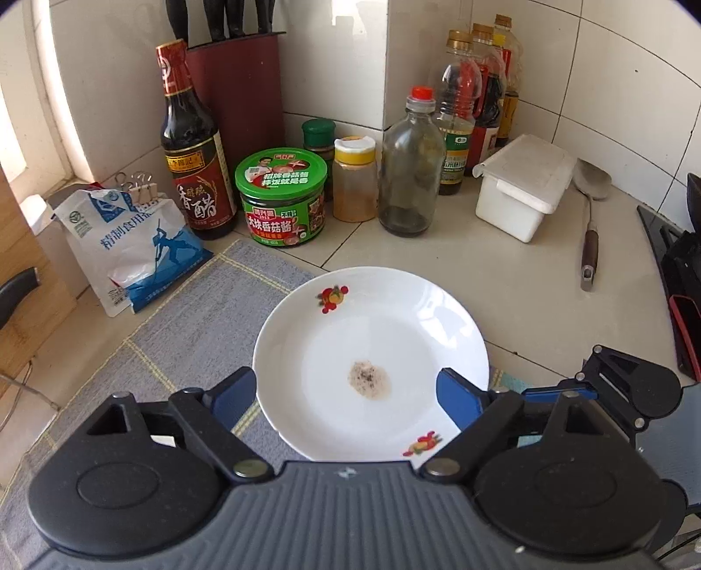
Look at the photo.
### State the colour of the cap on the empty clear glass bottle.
The cap on the empty glass bottle is red.

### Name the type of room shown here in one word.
Kitchen

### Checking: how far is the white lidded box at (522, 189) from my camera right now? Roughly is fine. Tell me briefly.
About 33 cm from the camera.

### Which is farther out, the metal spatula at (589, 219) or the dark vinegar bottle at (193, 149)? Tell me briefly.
That would be the metal spatula.

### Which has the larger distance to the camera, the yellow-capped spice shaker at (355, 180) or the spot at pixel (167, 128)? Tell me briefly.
The yellow-capped spice shaker at (355, 180) is further.

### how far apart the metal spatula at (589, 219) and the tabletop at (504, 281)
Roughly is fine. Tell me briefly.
That's roughly 24 cm.

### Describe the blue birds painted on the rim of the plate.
They're red fruit or flower designs, not blue birds.

